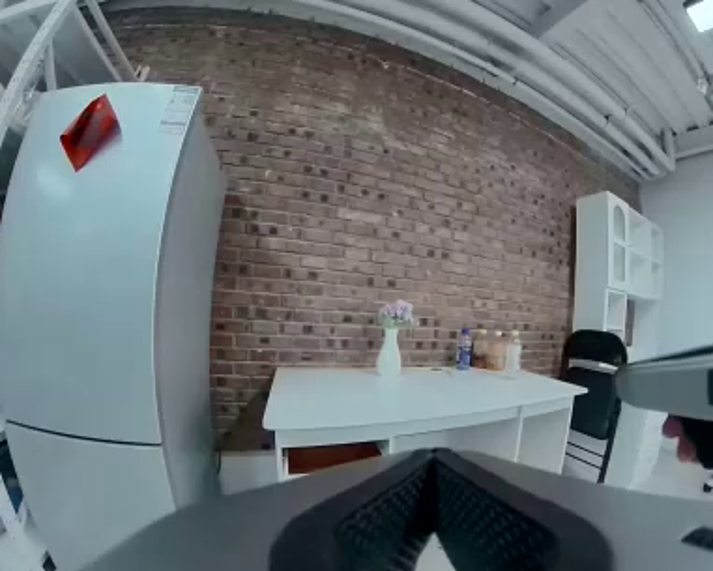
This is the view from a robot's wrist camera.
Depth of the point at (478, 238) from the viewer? Roughly 145.9 centimeters
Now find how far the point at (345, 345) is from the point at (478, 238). Roughly 91.5 centimeters
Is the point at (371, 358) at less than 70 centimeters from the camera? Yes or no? No
